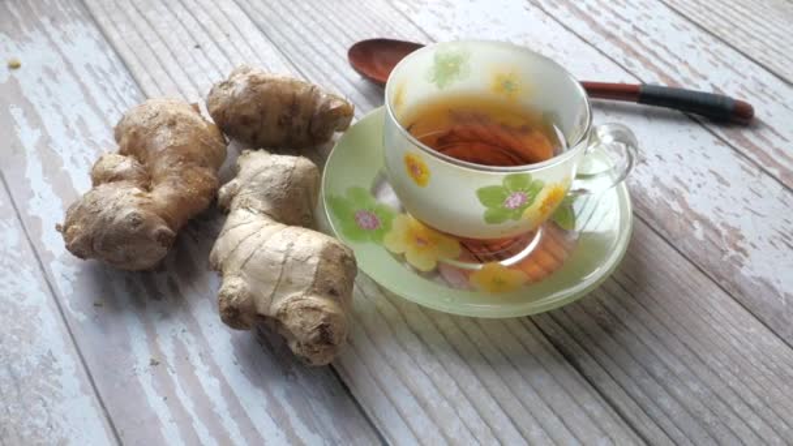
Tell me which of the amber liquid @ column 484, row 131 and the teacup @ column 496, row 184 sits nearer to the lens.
teacup
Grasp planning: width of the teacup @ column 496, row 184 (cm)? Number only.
8.2
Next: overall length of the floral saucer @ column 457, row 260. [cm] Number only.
12.5
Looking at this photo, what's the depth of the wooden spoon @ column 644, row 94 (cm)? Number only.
54.1
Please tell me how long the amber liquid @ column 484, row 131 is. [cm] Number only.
7.4
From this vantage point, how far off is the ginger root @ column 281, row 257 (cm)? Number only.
43.0
